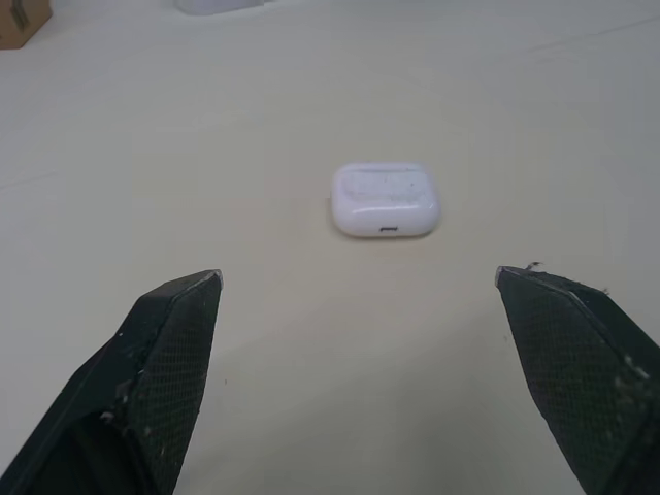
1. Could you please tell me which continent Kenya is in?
Kenya is in Africa.
2. What's the range from the camera to the case at (385, 199), in inches? Round it. Number only.
8
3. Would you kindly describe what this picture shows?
A small, glossy white case with rounded corners lies on a pale surface between two dark, textured gripper fingers, with part of a brown box in the top left corner.
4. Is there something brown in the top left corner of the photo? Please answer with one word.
Yes
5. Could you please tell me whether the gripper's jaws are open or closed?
Open
